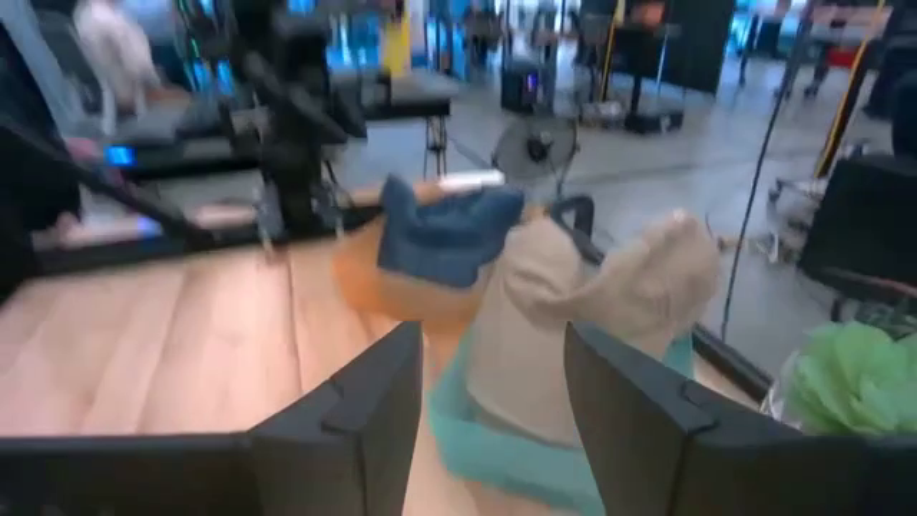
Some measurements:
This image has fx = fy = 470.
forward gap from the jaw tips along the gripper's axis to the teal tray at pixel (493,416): 18.8 cm
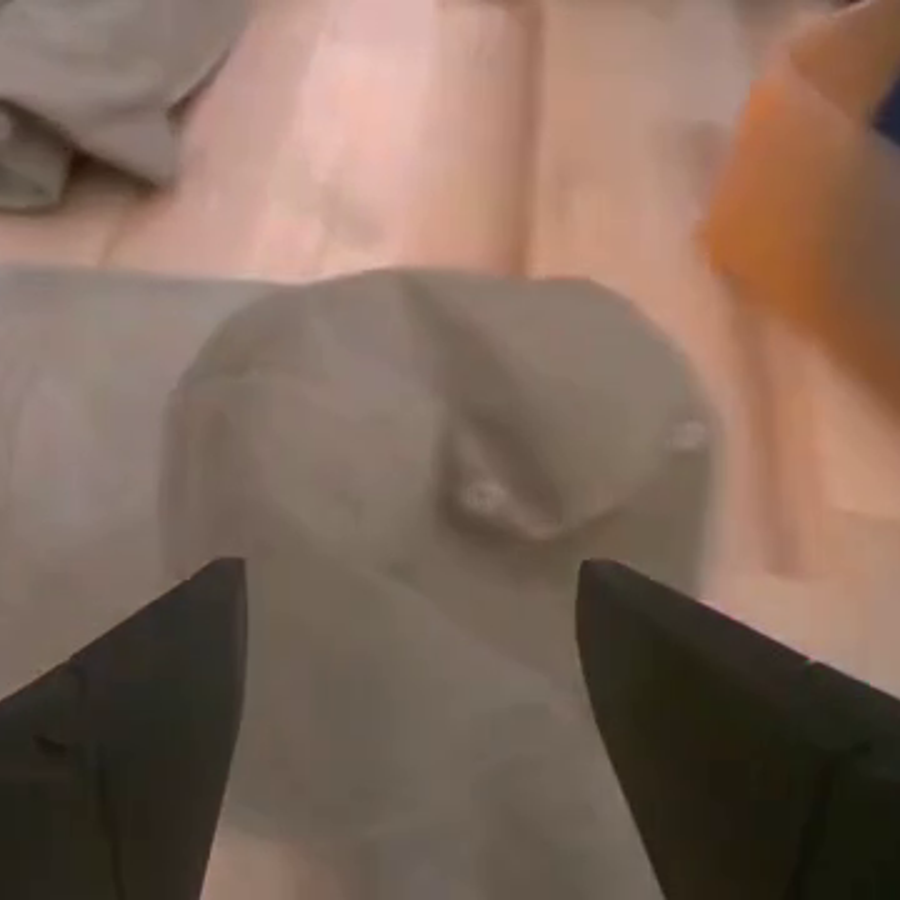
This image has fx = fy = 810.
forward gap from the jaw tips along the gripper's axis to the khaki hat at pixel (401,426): 8.3 cm
